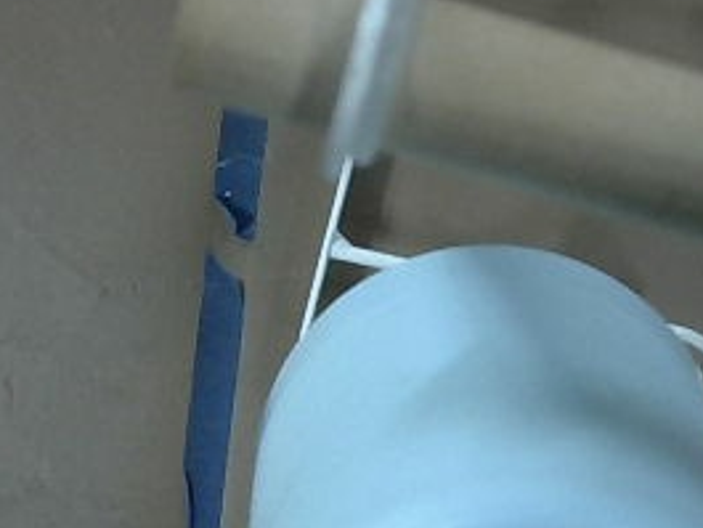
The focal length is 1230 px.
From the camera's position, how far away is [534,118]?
9.5 centimetres

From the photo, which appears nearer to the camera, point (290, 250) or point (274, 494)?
point (274, 494)

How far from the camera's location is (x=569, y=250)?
0.272m

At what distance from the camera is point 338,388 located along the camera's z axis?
0.160 meters

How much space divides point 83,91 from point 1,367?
0.214 feet

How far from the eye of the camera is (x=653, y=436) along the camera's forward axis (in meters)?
0.134

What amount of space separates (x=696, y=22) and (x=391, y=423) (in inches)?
6.29

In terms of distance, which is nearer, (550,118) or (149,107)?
(550,118)

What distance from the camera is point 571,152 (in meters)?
0.096

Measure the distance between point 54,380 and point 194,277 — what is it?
4.0 centimetres

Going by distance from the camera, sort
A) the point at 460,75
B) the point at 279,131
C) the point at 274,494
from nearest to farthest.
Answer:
the point at 460,75 < the point at 274,494 < the point at 279,131

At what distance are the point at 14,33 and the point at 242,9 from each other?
0.192 meters

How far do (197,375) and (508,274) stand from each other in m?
0.126

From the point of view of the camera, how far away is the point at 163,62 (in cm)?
27.3

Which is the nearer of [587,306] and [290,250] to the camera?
[587,306]

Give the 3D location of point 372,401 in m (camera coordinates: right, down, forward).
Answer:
(0.003, 0.017, 0.148)

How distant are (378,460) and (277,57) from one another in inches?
2.08

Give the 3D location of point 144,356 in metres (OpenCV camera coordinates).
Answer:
(-0.046, 0.021, 0.283)

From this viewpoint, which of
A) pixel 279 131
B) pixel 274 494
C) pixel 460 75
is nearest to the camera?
pixel 460 75

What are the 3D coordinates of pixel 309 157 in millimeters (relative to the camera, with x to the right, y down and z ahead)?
(-9, -24, 274)

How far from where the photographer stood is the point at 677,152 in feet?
0.312

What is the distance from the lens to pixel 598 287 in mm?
181

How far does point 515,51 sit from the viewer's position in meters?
0.096
